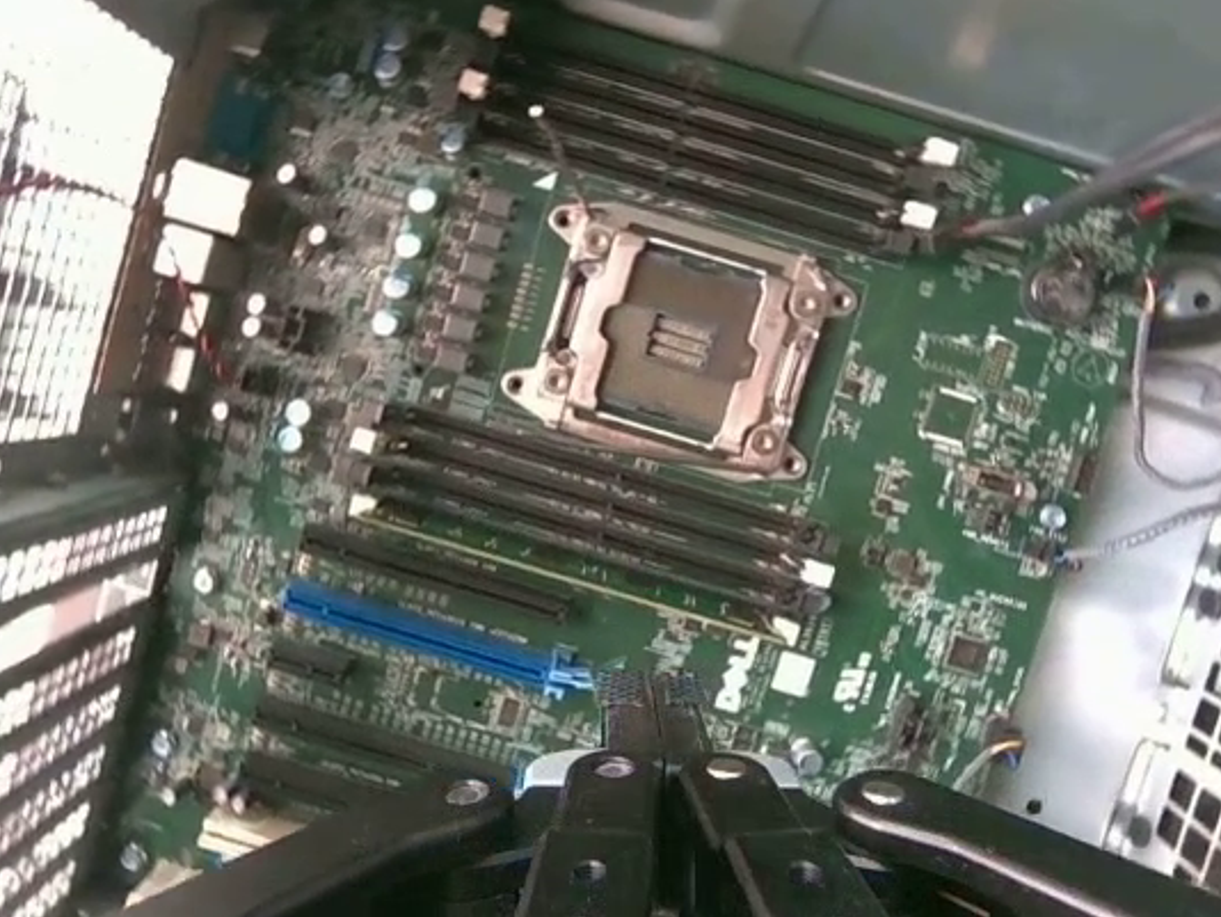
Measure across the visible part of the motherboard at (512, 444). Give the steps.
True size ≈ 28.5 cm
Endpoints: (207, 406), (1076, 517)
Size in pixels = √((1076 - 207)² + (517 - 406)²) = 876 px
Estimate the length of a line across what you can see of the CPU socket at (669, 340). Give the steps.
True size ≈ 8.3 cm
Endpoints: (555, 308), (803, 379)
Size in pixels = √((803 - 555)² + (379 - 308)²) = 258 px
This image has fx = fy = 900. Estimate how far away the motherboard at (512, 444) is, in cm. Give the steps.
Distance from the camera = focal length × true size / size in pixels = 900 × 28.5 / 876 = 29.3 cm
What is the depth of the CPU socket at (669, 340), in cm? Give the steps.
Distance from the camera = focal length × true size / size in pixels = 900 × 8.3 / 258 = 29.0 cm
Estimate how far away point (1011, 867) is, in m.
0.085
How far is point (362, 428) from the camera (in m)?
0.281
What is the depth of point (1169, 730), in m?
0.313
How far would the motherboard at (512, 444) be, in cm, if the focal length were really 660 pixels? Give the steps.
Distance from the camera = focal length × true size / size in pixels = 660 × 28.5 / 876 = 21.5 cm
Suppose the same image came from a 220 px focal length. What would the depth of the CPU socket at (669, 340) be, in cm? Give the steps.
Distance from the camera = focal length × true size / size in pixels = 220 × 8.3 / 258 = 7.1 cm
